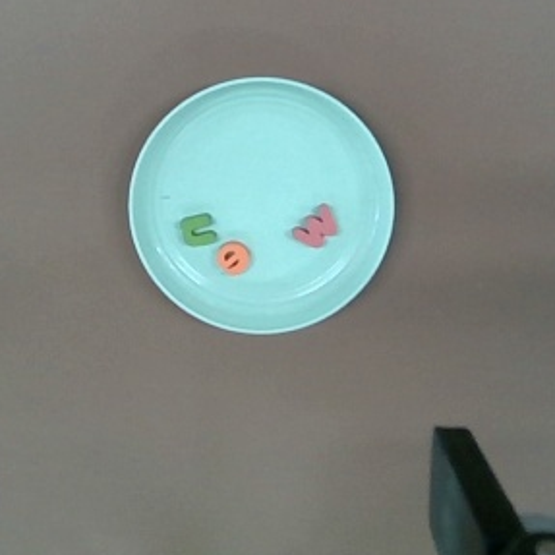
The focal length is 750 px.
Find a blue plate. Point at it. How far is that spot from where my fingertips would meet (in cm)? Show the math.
Where the fingertips would meet: at (218, 443), depth ≈ 16.4 cm
Blue plate: at (252, 153), depth ≈ 57.1 cm
Forward = object depth - fingertip depth = 57.1 - 16.4 = 40.7 cm
Right of the fingertips ≈ -0.1 cm
Down from the fingertips ≈ -7.3 cm
Distance = sqrt(forward^2 + right^2 + down^2) = sqrt(40.7^2 + (-0.1)^2 + (-7.3)^2) = 41.3 cm
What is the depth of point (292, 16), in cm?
55.4
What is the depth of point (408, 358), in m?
0.614
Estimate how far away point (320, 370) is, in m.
0.618
